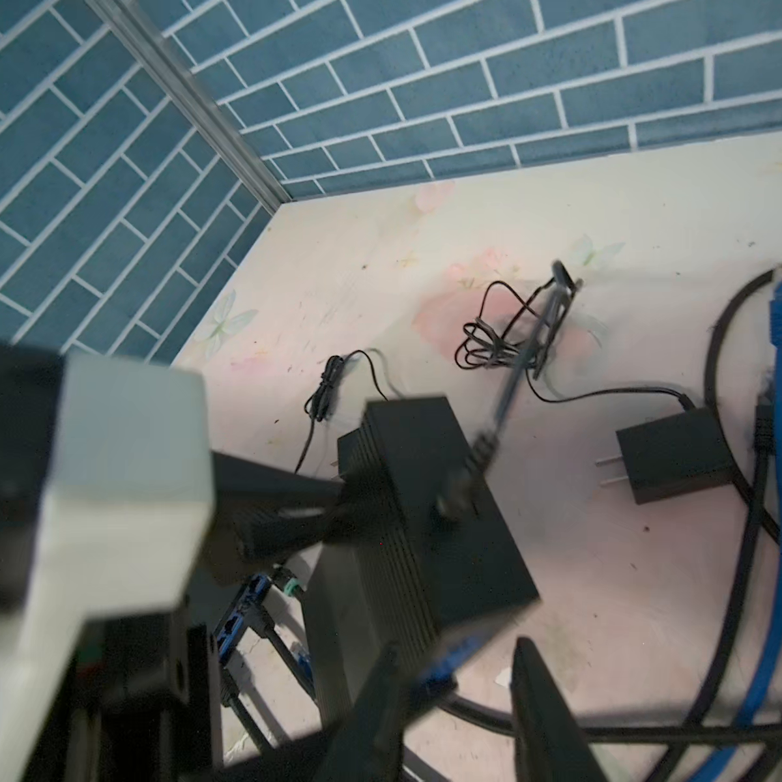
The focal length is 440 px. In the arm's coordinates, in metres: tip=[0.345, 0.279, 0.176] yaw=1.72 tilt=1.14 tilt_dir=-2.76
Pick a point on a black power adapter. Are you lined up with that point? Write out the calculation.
Black power adapter: pixel (678, 460)
Going straight down, the gripper lands at: (595, 708)
Gap right in the image: about 0.066 m
Gap up in the image: about 0.097 m
Image right, in the arm's axes = (cos(yaw), sin(yaw)) = (cos(1.72), sin(1.72)) = (-0.149, 0.989)
Image up, in the arm's axes = (-sin(yaw), cos(yaw)) = (-0.989, -0.149)
Move = gap right * image right + gap up * image up = 0.066 * (-0.149, 0.989) + 0.097 * (-0.989, -0.149) = (-0.106, 0.051) m
Goal = tip + move = (0.345, 0.279) + (-0.106, 0.051) = (0.239, 0.330) m
Length of the move = sqrt((-0.106)^2 + 0.051^2) = 0.118 m
Lined up (within 0.02 m)? 0.118 >= 0.02, so no
